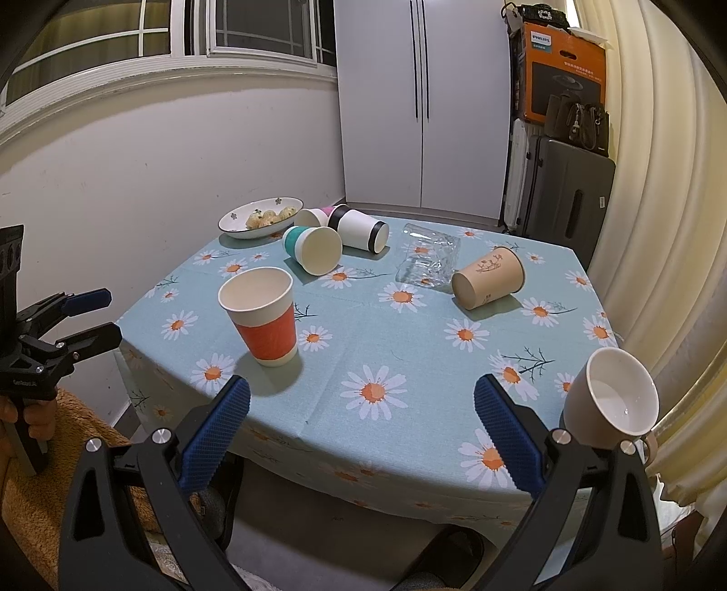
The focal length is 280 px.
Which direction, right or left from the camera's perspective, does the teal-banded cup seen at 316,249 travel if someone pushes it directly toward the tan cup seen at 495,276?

right

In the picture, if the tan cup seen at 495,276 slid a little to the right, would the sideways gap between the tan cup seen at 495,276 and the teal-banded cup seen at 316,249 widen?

yes

